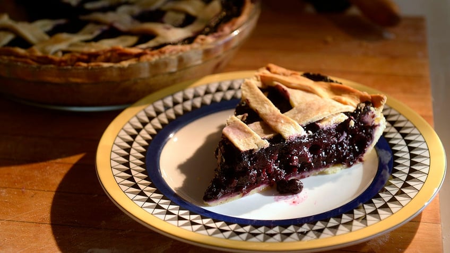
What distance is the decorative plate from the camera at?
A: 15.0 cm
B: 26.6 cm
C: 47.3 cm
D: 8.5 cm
C
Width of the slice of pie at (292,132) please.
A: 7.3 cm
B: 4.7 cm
A
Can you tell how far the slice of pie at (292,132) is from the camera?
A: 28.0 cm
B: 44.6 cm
B
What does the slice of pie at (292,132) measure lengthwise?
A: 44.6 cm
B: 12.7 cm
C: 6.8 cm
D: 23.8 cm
B
